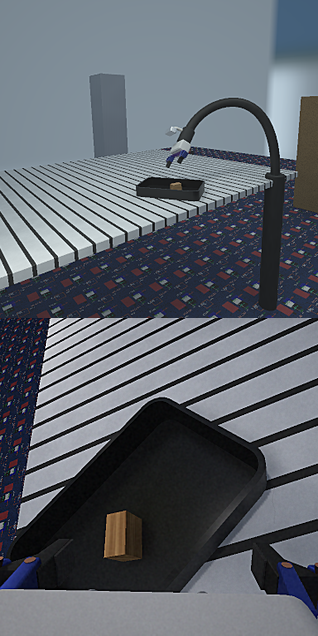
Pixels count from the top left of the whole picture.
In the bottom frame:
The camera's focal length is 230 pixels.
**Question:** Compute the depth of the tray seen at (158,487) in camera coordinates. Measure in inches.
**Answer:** approximately 10.6 inches

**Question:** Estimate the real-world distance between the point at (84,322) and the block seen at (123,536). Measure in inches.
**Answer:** approximately 21.3 inches

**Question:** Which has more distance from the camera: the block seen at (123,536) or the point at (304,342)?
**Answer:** the point at (304,342)

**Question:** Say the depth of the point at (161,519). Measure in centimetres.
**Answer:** approximately 25.0 centimetres

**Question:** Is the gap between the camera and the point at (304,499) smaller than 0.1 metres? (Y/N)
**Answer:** N

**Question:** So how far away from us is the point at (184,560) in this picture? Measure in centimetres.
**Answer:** approximately 18.5 centimetres

